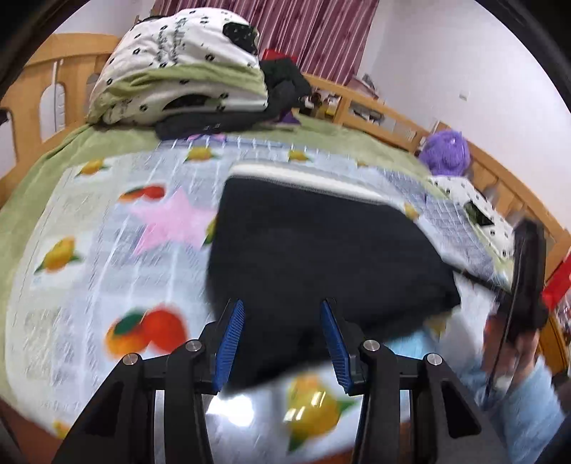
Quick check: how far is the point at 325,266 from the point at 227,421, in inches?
approx. 6.9 inches
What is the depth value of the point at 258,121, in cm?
approx. 63.7 centimeters
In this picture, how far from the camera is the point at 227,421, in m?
approx. 0.131 meters
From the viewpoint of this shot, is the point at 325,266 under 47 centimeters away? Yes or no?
yes
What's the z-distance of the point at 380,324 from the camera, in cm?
approx. 20.4 centimeters
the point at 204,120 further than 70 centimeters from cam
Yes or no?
no
